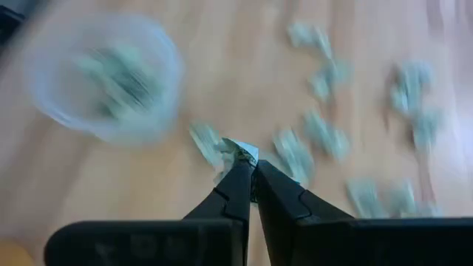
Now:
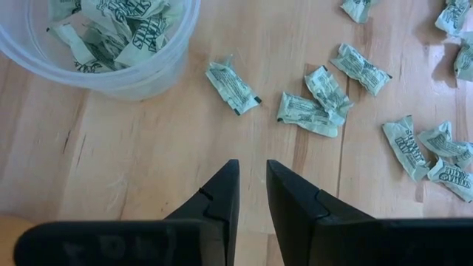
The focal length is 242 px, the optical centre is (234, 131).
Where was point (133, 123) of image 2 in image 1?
[124, 167]
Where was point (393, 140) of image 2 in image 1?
[357, 197]
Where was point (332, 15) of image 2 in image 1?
[300, 87]
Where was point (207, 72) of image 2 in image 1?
[190, 131]
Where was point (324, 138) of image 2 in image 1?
hidden
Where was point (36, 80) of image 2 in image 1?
[58, 129]
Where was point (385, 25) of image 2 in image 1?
[347, 99]
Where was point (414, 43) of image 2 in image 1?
[374, 114]
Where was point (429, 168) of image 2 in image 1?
hidden
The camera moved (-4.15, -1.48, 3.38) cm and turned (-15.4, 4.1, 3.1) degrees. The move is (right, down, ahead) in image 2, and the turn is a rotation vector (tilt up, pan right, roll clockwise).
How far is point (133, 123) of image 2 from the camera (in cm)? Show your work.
Same point in image 1: (124, 167)
Lens distortion: small
Without the rotation = (124, 167) rotated by (15.4, -4.1, -3.1) degrees = (104, 108)
Shift in x = 104 − 133 = -29 px
Pixels from centre = 104 − 234 = -130 px
Depth = (focal length × move right − pixels from centre × move ahead) ÷ shift = (242 × (-4.15) − (-130) × 3.38) ÷ (-29) = (-1004.3 − (-439.4)) ÷ (-29) = -564.9 ÷ (-29) = 19.5 cm
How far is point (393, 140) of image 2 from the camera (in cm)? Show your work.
Same point in image 1: (357, 197)
Lens distortion: small
Without the rotation = (357, 197) rotated by (15.4, -4.1, -3.1) degrees = (334, 124)
Shift in x = 334 − 393 = -59 px
Pixels from centre = 334 − 234 = 100 px
Depth = (focal length × move right − pixels from centre × move ahead) ÷ shift = (242 × (-4.15) − 100 × 3.38) ÷ (-59) = (-1004.3 − 338) ÷ (-59) = -1342.3 ÷ (-59) = 22.8 cm
